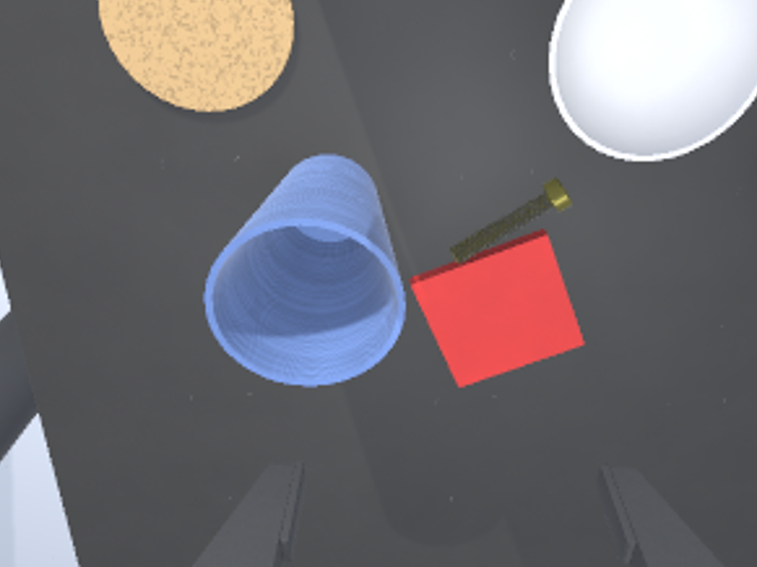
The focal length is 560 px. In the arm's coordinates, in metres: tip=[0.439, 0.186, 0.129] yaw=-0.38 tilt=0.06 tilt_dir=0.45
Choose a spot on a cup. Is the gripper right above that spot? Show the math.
Cup: at (310, 279)
Going straight down, the gripper lands at: (407, 140)
Error right in the picture: about -0.051 m
Error up in the picture: about -0.064 m
Picture right, in the arm's axes = (cos(yaw), sin(yaw)) = (cos(-0.38), sin(-0.38)) = (0.929, -0.371)
Picture up, in the arm's axes = (-sin(yaw), cos(yaw)) = (0.371, 0.929)
Move = error right * picture right + error up * picture up = -0.051 * (0.929, -0.371) + (-0.064) * (0.371, 0.929) = (-0.071, -0.041) m
Target = tip + move = (0.439, 0.186) + (-0.071, -0.041) = (0.368, 0.145) m
Length of the move = sqrt((-0.071)^2 + (-0.041)^2) = 0.082 m
Lined up (within 0.02 m)? 0.082 >= 0.02, so no
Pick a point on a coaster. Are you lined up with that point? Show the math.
Coaster: at (196, 11)
Going straight down, the gripper lands at: (407, 140)
Error right in the picture: about -0.103 m
Error up in the picture: about 0.064 m
Picture right, in the arm's axes = (cos(yaw), sin(yaw)) = (cos(-0.38), sin(-0.38)) = (0.929, -0.371)
Picture up, in the arm's axes = (-sin(yaw), cos(yaw)) = (0.371, 0.929)
Move = error right * picture right + error up * picture up = -0.103 * (0.929, -0.371) + 0.064 * (0.371, 0.929) = (-0.072, 0.098) m
Target = tip + move = (0.439, 0.186) + (-0.072, 0.098) = (0.367, 0.284) m
Length of the move = sqrt((-0.072)^2 + 0.098^2) = 0.122 m
Lined up (within 0.02 m)? 0.122 >= 0.02, so no
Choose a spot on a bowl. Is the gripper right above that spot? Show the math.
Bowl: at (664, 40)
Going straight down, the gripper lands at: (407, 140)
Error right in the picture: about 0.132 m
Error up in the picture: about 0.055 m
Picture right, in the arm's axes = (cos(yaw), sin(yaw)) = (cos(-0.38), sin(-0.38)) = (0.929, -0.371)
Picture up, in the arm's axes = (-sin(yaw), cos(yaw)) = (0.371, 0.929)
Move = error right * picture right + error up * picture up = 0.132 * (0.929, -0.371) + 0.055 * (0.371, 0.929) = (0.143, 0.002) m
Target = tip + move = (0.439, 0.186) + (0.143, 0.002) = (0.582, 0.188) m
Length of the move = sqrt(0.143^2 + 0.002^2) = 0.143 m
Lined up (within 0.02 m)? 0.143 >= 0.02, so no
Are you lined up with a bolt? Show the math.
Bolt: at (513, 219)
Going straight down, the gripper lands at: (407, 140)
Error right in the picture: about 0.060 m
Error up in the picture: about -0.042 m
Picture right, in the arm's axes = (cos(yaw), sin(yaw)) = (cos(-0.38), sin(-0.38)) = (0.929, -0.371)
Picture up, in the arm's axes = (-sin(yaw), cos(yaw)) = (0.371, 0.929)
Move = error right * picture right + error up * picture up = 0.060 * (0.929, -0.371) + (-0.042) * (0.371, 0.929) = (0.040, -0.061) m
Target = tip + move = (0.439, 0.186) + (0.040, -0.061) = (0.479, 0.125) m
Length of the move = sqrt(0.040^2 + (-0.061)^2) = 0.073 m
Lined up (within 0.02 m)? 0.073 >= 0.02, so no
